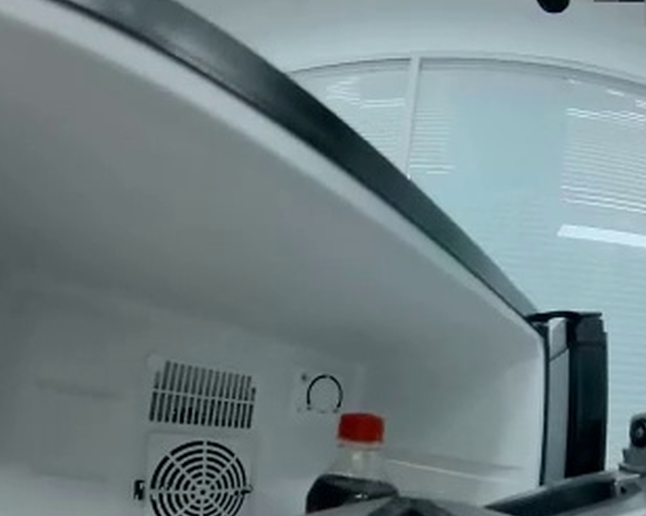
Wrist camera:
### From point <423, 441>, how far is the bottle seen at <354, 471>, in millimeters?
I get 122 millimeters.

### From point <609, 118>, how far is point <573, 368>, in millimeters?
I get 1135 millimeters.

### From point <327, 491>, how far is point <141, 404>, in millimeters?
I get 156 millimeters.

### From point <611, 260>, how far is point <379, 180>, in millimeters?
I get 821 millimeters.

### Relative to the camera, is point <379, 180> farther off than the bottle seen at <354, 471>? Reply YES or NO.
NO.

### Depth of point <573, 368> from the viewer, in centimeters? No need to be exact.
About 19 centimeters from the camera.

